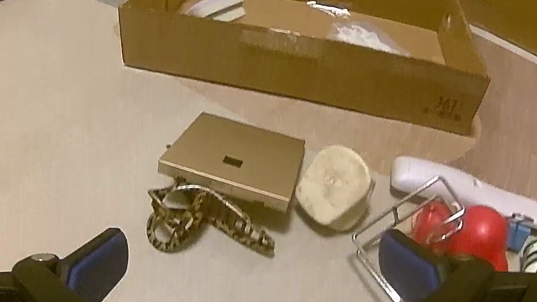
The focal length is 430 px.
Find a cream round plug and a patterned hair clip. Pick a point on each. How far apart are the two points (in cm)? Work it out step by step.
Cream round plug: pixel (335, 191), depth: about 26.4 cm
Patterned hair clip: pixel (203, 220), depth: about 27.4 cm
Difference across the image: about 8.7 cm
Depth difference = 27.4 - 26.4 = 1.0 cm
Straight-line distance = sqrt(difference across the image^2 + depth difference^2) = sqrt(8.7^2 + 1.0^2) = 8.8 cm
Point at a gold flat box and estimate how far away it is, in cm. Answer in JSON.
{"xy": [235, 163], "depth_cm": 27.8}
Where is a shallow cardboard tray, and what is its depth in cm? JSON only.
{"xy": [306, 65], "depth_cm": 35.2}
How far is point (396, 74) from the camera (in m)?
0.337
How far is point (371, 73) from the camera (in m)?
0.342
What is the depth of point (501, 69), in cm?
46.6
